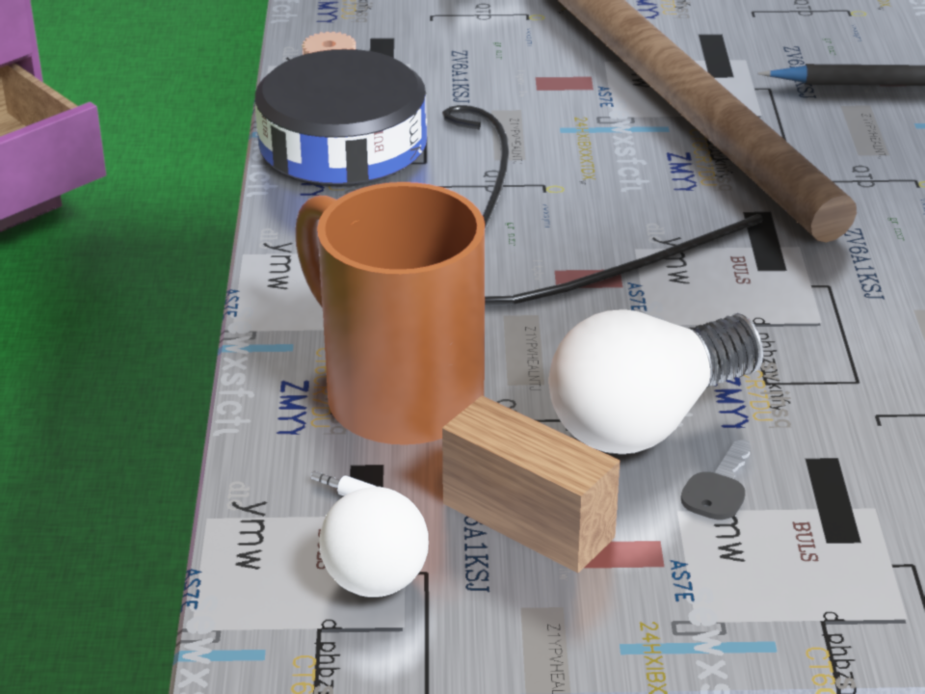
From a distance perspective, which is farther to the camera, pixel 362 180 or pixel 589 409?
pixel 362 180

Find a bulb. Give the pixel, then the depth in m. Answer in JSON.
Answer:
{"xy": [643, 374], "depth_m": 0.724}

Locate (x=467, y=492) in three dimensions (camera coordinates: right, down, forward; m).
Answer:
(0.002, 0.056, 0.723)

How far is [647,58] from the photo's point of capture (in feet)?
3.234

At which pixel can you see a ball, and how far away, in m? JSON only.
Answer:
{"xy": [373, 542], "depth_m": 0.670}

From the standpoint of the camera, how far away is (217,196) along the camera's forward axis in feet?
6.889

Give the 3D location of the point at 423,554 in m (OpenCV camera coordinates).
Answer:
(-0.014, 0.075, 0.683)

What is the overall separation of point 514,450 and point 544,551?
4.1cm

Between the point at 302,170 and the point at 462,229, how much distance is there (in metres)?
0.177

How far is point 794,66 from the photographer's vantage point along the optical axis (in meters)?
1.001

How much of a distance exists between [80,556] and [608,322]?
0.996 meters

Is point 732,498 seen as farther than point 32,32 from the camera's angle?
No

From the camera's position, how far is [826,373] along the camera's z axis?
802mm

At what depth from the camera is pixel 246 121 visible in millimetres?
2231

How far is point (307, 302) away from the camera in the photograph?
845 mm

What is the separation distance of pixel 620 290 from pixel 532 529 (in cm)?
17.7

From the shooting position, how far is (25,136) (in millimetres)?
1846

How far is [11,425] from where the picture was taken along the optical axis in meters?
1.777

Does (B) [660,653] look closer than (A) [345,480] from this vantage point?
Yes
